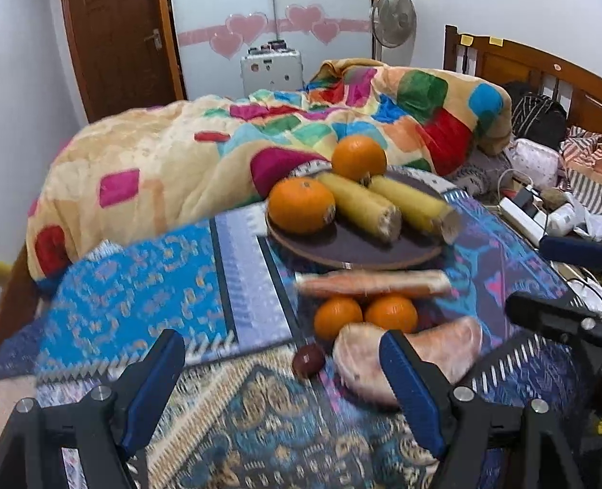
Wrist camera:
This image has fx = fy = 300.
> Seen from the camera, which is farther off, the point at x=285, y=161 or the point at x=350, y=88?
The point at x=350, y=88 is farther.
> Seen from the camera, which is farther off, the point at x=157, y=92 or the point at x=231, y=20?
The point at x=157, y=92 is farther.
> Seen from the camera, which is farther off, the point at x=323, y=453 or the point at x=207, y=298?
The point at x=207, y=298 is farther.
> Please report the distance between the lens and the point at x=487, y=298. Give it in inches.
8.6in from the camera.
